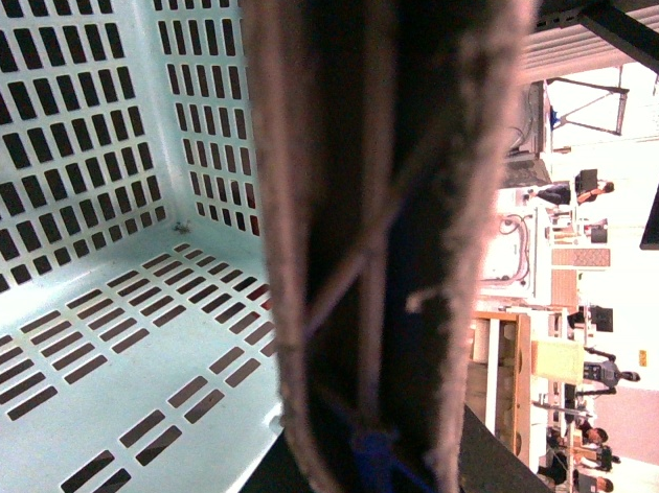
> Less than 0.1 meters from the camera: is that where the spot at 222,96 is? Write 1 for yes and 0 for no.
0
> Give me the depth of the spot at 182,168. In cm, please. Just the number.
32.7
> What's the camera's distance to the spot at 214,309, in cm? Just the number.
28.3
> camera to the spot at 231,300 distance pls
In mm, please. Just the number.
290
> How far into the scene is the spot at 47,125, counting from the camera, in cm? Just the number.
25.6
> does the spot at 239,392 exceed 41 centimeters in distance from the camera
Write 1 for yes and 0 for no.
0
